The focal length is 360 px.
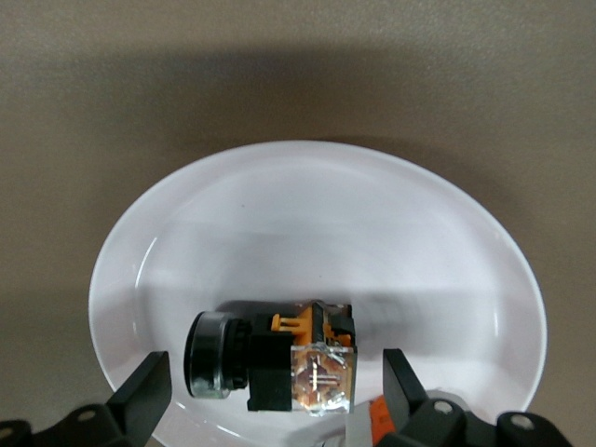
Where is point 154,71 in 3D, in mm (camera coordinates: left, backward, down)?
(51, -126, -54)

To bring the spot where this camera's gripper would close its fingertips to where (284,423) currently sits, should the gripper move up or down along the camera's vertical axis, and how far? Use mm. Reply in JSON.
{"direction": "down", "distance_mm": 45}

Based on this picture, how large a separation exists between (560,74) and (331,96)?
7.3cm

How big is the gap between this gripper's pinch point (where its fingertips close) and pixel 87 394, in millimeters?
118

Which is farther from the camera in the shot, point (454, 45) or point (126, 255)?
point (126, 255)

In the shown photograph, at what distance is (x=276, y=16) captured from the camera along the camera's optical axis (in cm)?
11.5

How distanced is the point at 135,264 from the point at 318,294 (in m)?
0.078

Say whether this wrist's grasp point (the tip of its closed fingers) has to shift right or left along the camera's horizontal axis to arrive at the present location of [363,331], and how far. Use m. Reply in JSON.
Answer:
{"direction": "right", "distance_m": 0.039}

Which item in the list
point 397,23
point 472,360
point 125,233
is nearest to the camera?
point 397,23

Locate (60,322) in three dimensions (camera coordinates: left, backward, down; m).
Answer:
(0.120, -0.178, 0.049)

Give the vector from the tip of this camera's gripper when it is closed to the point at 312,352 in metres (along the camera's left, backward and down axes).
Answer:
(-0.015, 0.027, -0.011)

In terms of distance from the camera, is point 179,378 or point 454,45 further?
point 179,378

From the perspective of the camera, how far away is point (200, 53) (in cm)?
12.2

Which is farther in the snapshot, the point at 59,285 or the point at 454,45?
the point at 59,285

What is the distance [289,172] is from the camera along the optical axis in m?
0.132

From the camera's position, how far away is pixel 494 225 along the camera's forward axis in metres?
0.123

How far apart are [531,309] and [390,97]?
0.094 meters

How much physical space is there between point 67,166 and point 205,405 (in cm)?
13.3

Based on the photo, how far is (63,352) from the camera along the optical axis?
0.187 m

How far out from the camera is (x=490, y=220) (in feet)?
0.400

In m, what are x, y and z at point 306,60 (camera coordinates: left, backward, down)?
(-0.002, -0.120, -0.055)

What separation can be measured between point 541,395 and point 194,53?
209 mm

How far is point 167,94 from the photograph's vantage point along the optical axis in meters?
0.129

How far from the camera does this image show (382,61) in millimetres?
118

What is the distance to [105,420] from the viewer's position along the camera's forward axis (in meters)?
0.101

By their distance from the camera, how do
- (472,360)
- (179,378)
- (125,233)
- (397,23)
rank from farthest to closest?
(179,378) > (472,360) > (125,233) > (397,23)

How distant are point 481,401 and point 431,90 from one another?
13.6 cm
